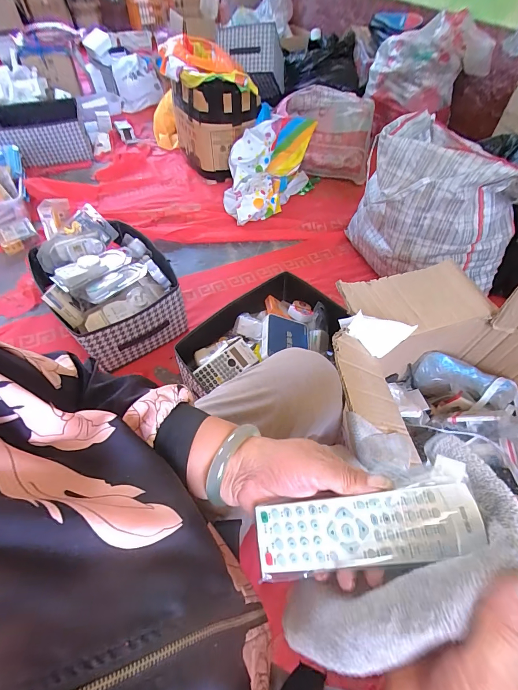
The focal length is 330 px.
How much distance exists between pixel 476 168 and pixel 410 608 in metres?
0.95

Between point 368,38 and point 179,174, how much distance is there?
3.805 feet

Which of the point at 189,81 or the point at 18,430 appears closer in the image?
the point at 18,430

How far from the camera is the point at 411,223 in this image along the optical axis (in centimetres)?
91.3

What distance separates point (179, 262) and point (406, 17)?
171.2 cm

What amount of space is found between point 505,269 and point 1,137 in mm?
2413

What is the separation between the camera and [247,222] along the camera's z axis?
4.479 ft

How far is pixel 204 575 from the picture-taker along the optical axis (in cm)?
21.8

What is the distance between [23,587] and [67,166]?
2.18m

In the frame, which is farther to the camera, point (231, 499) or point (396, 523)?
point (231, 499)

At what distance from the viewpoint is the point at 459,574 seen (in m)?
0.19

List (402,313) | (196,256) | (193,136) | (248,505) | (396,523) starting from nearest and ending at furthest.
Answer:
(396,523) < (248,505) < (402,313) < (196,256) < (193,136)

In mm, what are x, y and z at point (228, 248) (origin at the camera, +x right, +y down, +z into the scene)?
(-126, -393, 1335)

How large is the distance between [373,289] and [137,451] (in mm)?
553

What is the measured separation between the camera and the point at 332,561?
0.23 metres

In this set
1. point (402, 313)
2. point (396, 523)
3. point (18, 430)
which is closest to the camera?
point (18, 430)

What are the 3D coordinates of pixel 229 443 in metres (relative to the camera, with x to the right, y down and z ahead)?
(-0.026, 0.088, 0.291)

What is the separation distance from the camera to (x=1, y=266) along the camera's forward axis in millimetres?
1238

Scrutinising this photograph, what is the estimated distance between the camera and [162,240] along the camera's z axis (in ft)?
4.39

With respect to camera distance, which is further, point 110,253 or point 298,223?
point 298,223

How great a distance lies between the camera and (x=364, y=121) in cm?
145.8

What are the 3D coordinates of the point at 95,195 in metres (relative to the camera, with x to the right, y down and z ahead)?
(-0.793, -0.725, 1.585)

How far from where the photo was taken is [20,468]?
0.587ft
